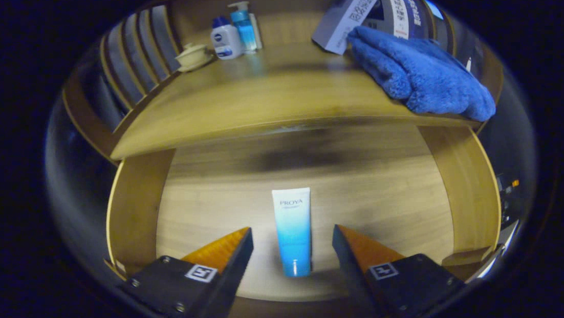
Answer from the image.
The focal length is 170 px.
Taking depth into account, the countertop @ (250, 99) and the spot at (340, 207) are 24.0 centimeters apart.
The countertop @ (250, 99) sits 17.2 centimeters from the camera.
Between the spot at (407, 212) and the spot at (211, 119), the distance is 35.9 centimeters.
Between the spot at (407, 212) and the spot at (386, 143), the one that comes first in depth is the spot at (407, 212).
The distance between the lens and the spot at (341, 98) is 15.2 centimeters.
The distance from the camera to the spot at (240, 113) is 15.8 centimeters.
In the comparison between the spot at (211, 119) and the spot at (367, 181), the closer to the camera is the spot at (211, 119).
The spot at (340, 207) sits 26.8 centimeters from the camera.
